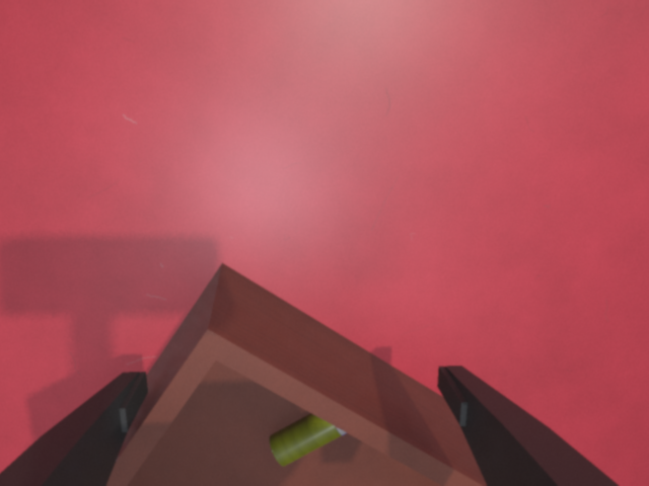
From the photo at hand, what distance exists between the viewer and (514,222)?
7.98 inches

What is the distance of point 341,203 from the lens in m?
0.189

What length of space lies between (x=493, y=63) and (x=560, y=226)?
75 millimetres

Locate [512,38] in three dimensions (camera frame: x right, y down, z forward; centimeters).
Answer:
(7.0, -7.7, 18.1)

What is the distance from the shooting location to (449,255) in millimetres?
203

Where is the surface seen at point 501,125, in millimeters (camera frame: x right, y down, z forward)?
(69, -47, 190)

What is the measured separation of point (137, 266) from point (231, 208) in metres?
0.046

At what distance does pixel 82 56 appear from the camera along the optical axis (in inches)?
6.31

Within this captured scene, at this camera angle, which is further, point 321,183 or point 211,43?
point 321,183

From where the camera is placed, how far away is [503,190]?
0.649ft

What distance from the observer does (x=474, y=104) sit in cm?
18.6

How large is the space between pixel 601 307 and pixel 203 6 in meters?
0.210

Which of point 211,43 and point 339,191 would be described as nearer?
point 211,43

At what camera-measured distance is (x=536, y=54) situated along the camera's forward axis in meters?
0.184

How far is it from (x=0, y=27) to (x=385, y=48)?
139 mm

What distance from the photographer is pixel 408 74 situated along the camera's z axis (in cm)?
17.9

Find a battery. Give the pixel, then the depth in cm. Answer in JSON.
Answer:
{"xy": [302, 438], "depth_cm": 19.9}
